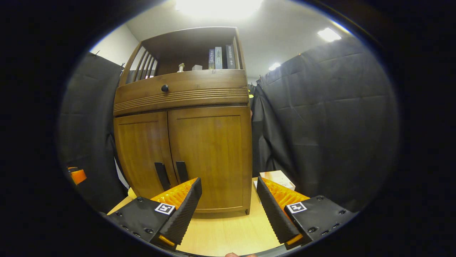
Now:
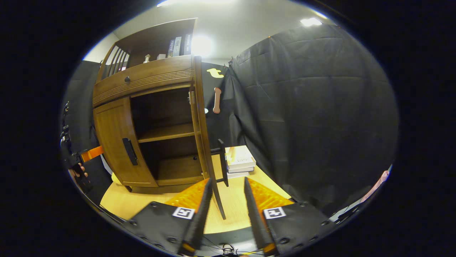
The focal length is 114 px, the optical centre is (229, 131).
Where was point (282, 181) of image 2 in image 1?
hidden
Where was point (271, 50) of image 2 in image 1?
[303, 69]
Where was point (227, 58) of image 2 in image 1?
[253, 77]
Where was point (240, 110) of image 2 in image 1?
[270, 132]
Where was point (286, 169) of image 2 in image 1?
[315, 192]
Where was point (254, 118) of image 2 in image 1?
[286, 141]
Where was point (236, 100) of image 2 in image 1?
[266, 122]
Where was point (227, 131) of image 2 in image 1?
[257, 155]
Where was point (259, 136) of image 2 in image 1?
[290, 160]
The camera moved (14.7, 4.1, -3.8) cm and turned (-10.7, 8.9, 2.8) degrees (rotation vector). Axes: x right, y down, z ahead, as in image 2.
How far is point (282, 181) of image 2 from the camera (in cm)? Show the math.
In image 1: hidden, so can't triangulate
Estimated depth ≈ 94.9 cm
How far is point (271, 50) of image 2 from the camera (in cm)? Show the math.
In image 1: (303, 69)
Lens distortion: too large to triangulate
Estimated depth ≈ 74.5 cm
